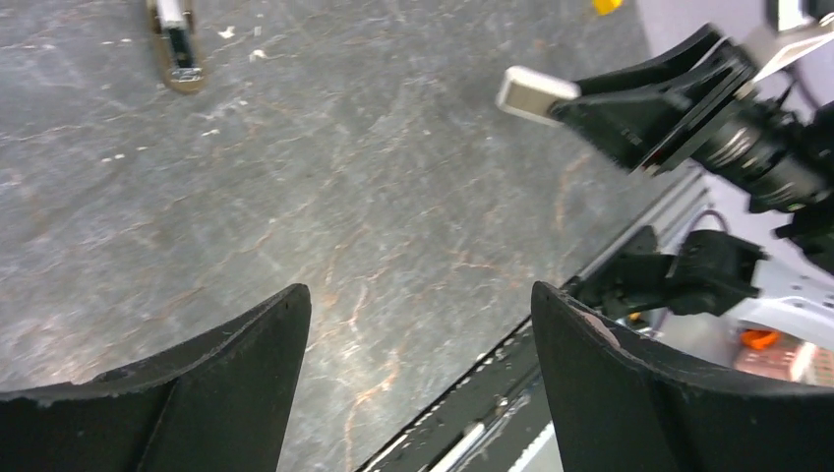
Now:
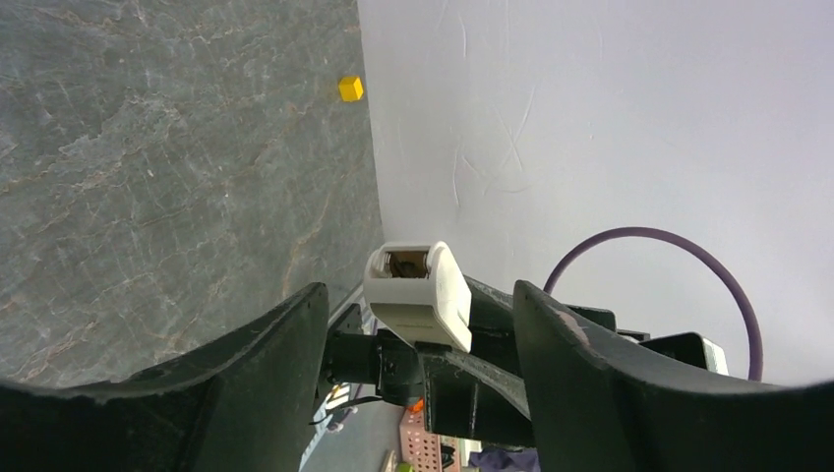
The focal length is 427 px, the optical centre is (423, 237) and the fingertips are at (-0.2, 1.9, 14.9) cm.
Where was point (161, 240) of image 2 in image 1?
[442, 181]
